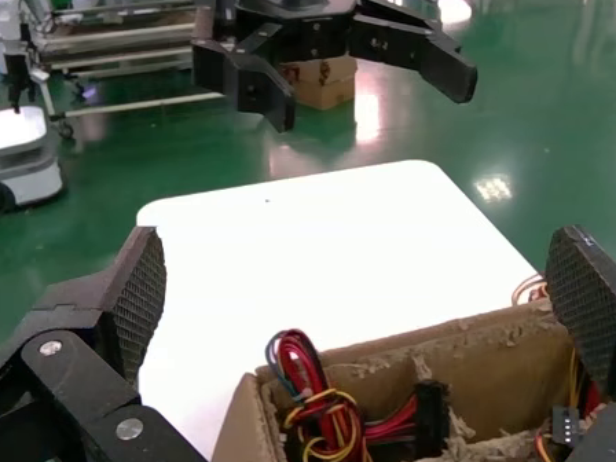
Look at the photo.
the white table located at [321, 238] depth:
96.3 cm
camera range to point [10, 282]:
203.7 cm
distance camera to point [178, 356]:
77.0 cm
